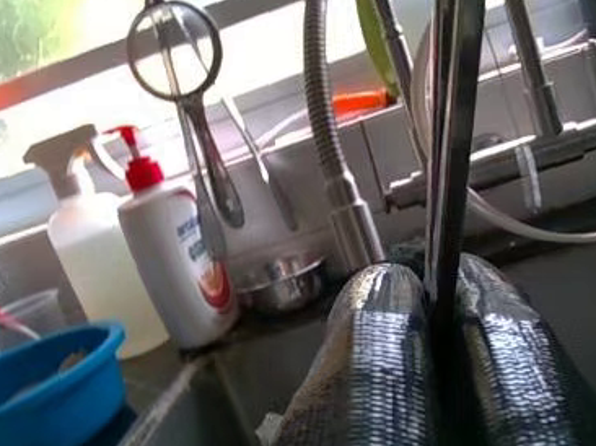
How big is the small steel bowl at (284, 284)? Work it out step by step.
True size ≈ 7.5 cm
Opposite edges: (242, 299), (321, 273)
Size in pixels = √((321 − 242)² + (299 − 273)²) = 83 px
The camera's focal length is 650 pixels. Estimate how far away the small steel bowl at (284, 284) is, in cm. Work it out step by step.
Depth = focal length × true size / size in pixels = 650 × 7.5 / 83 = 58.7 cm
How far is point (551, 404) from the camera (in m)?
0.062
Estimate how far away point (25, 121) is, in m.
0.603
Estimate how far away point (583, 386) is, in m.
0.066
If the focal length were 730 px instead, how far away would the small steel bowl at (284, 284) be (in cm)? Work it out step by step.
Depth = focal length × true size / size in pixels = 730 × 7.5 / 83 = 66.0 cm
